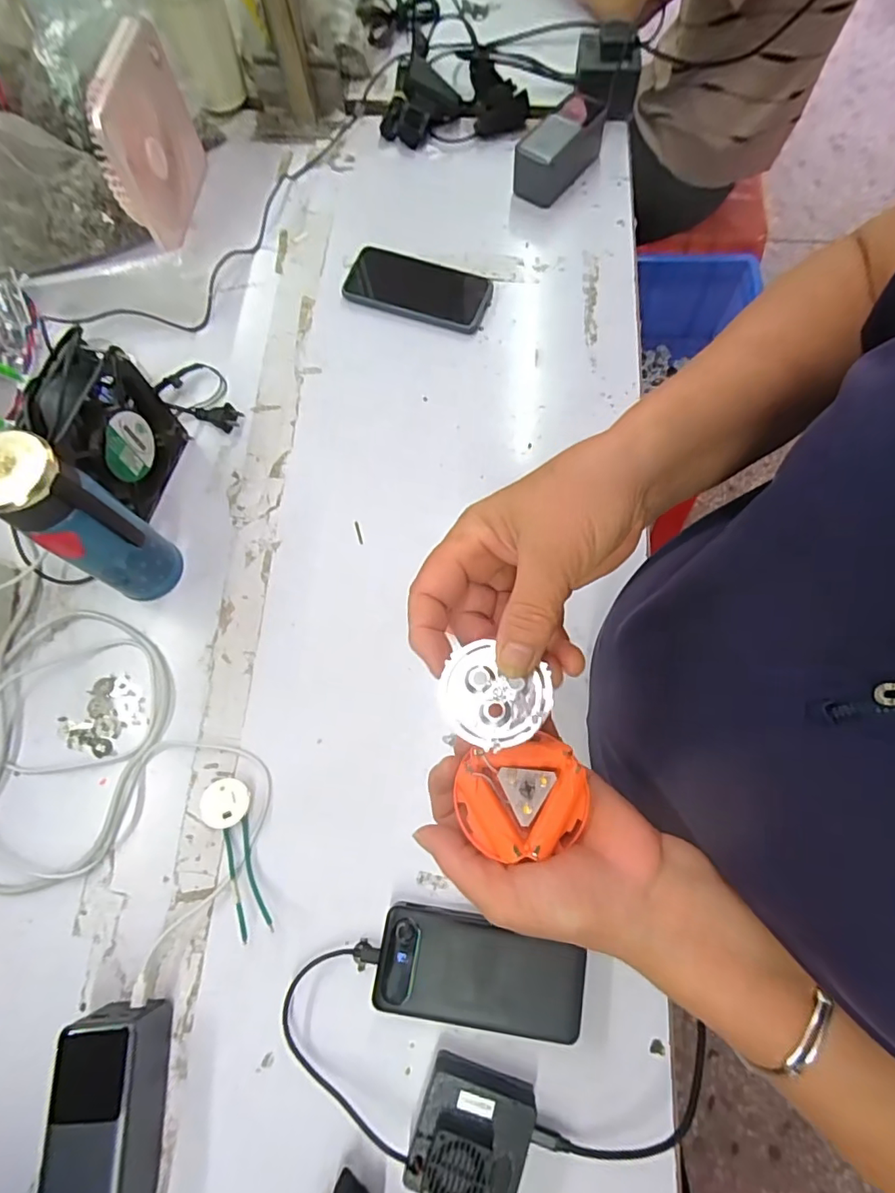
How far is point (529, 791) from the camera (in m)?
0.245
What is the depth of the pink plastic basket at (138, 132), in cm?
57.2
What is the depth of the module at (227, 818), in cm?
43.1
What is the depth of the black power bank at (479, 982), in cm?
40.8
